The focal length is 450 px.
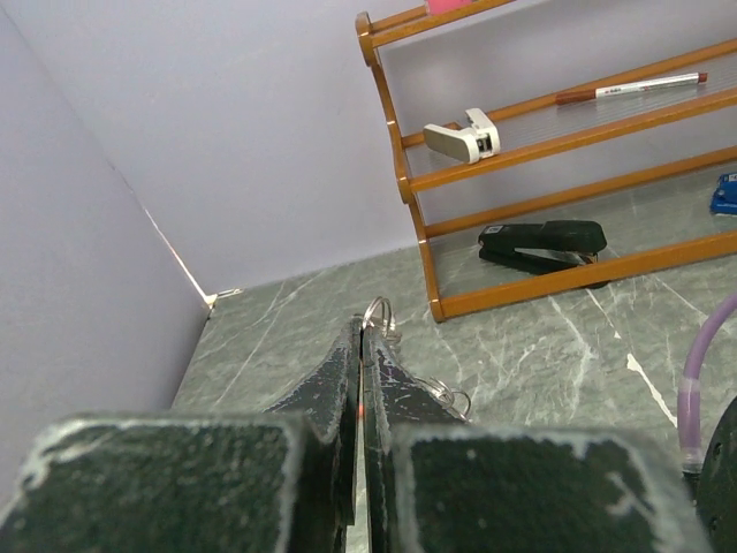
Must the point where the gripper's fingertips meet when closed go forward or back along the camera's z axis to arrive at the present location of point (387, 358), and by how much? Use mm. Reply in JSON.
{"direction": "back", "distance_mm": 38}

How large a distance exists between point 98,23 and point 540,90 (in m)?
0.526

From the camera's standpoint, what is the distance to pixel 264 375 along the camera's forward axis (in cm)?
54.5

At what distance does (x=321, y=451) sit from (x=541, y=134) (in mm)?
504

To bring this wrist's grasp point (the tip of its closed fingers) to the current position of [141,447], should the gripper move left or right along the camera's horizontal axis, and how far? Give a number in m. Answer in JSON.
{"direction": "left", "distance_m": 0.018}

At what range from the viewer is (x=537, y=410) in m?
0.398

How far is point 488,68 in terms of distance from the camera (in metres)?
0.544

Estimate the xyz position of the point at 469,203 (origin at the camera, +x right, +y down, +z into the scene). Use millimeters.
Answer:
(148, -111, 654)

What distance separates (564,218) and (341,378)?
57.6cm

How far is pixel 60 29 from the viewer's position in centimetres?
51.0

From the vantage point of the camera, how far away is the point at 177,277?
0.692m

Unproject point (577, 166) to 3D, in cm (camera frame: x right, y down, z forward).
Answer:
(29.0, -15.6, 61.8)

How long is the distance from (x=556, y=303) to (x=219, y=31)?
489 millimetres

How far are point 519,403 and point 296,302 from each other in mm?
346

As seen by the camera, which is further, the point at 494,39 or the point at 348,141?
the point at 348,141

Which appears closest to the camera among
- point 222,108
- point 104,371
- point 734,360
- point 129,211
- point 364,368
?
point 364,368

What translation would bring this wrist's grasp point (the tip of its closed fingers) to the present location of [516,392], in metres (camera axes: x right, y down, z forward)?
(0.138, 0.086, 0.270)

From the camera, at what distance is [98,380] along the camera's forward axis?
0.494 m

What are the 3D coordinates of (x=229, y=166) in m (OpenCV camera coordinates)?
(-0.188, -0.154, 0.613)

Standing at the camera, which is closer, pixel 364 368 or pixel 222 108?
pixel 364 368

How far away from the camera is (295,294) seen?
26.16 inches

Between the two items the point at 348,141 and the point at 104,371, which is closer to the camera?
the point at 104,371

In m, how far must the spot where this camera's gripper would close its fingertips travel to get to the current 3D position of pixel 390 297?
0.440

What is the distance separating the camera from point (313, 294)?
65.0cm

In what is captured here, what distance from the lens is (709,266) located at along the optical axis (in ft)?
1.524

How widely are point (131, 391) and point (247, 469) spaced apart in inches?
23.21

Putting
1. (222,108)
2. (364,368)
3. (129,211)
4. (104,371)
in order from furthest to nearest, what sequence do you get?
1. (129,211)
2. (222,108)
3. (104,371)
4. (364,368)
